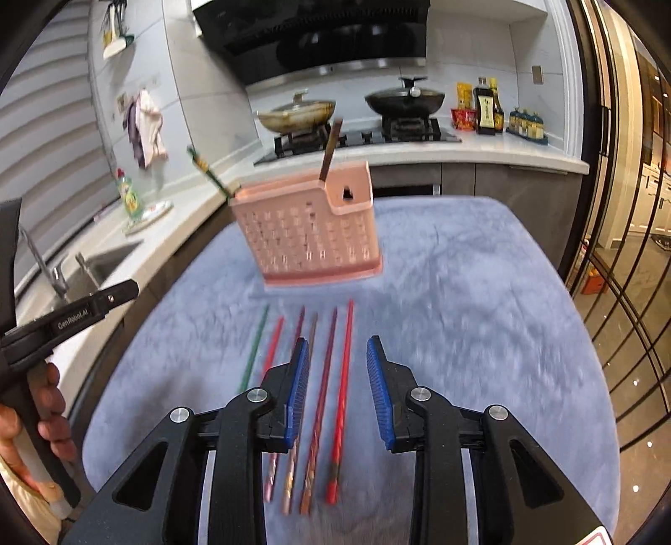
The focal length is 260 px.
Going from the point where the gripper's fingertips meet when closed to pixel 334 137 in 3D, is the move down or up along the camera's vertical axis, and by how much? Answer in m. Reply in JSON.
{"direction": "up", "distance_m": 0.193}

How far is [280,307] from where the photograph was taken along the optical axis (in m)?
0.354

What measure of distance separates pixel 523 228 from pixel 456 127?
874 millimetres

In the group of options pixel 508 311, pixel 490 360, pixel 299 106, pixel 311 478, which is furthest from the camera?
pixel 299 106

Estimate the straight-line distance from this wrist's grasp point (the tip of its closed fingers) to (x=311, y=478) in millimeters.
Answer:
141

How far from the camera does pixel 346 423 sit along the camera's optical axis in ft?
0.699

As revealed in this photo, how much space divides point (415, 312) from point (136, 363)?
0.430m

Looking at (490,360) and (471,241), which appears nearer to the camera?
(490,360)

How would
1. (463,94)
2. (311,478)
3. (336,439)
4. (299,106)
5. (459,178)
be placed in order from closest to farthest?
(311,478) → (336,439) → (459,178) → (299,106) → (463,94)

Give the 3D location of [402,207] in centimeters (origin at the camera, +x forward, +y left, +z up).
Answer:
(51.5, -13.6, 15.5)

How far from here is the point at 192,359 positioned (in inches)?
12.05

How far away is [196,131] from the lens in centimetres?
73.4

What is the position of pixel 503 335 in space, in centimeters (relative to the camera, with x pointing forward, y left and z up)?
(24.2, -18.4, -6.0)

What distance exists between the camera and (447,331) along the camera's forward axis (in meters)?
0.267

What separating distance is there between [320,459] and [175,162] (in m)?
1.036

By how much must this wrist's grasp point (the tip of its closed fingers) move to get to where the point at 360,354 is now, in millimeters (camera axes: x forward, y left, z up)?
(140, -23, -42)

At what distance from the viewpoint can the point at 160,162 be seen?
0.769 meters

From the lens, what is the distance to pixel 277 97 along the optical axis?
1074mm

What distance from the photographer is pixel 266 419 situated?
7.0 cm

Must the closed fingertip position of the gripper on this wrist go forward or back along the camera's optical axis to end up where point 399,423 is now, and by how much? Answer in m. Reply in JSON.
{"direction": "back", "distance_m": 0.061}

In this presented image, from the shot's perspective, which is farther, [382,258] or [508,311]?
[382,258]

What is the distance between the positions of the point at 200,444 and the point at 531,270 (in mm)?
415

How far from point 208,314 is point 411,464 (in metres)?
0.348

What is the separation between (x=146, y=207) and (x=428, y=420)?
122.5 centimetres

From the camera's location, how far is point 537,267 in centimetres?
30.8

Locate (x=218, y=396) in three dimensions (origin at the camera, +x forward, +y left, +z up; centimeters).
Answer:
(25.6, 13.7, -13.3)
